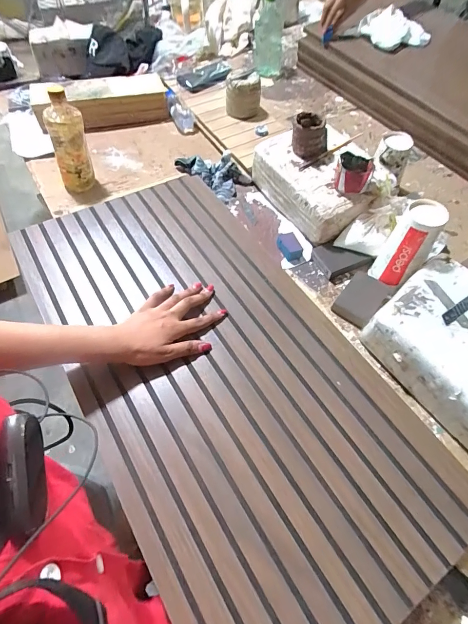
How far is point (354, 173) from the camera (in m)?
0.65
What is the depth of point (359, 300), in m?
0.66
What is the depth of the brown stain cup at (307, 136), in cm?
73.4
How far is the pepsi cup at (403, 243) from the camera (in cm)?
62.4
